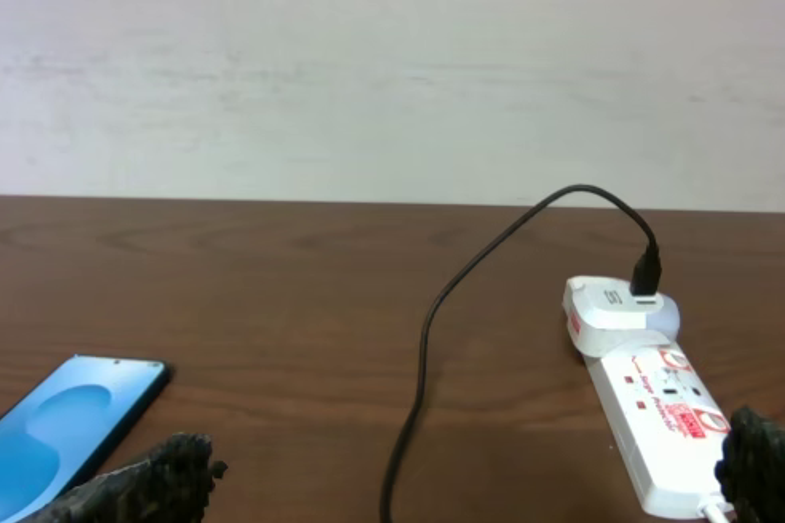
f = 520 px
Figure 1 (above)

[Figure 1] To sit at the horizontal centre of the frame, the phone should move right.
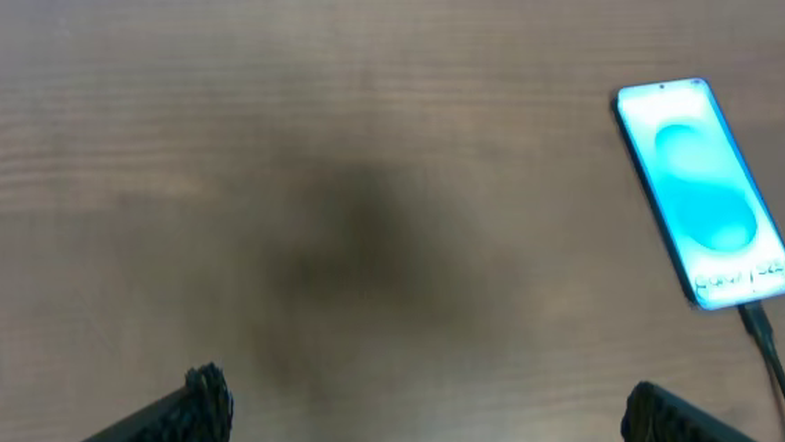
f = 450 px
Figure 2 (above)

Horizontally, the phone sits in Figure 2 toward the right.
